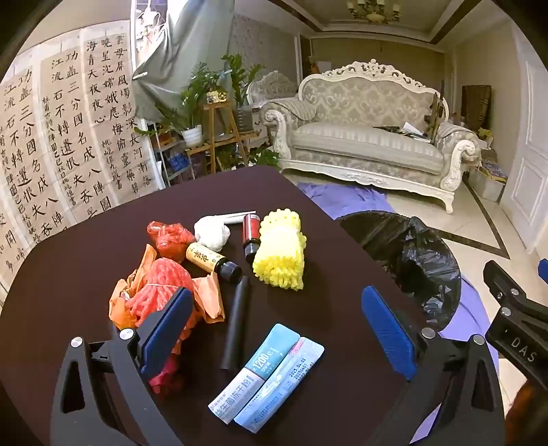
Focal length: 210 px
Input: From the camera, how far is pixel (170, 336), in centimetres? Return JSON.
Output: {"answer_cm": 7.6}
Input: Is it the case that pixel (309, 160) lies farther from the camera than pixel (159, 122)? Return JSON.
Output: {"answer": true}
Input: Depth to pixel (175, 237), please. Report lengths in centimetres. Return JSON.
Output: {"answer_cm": 21.3}
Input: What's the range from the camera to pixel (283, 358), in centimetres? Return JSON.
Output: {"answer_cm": 13.9}
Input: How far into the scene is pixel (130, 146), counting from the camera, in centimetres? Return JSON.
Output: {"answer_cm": 91.7}
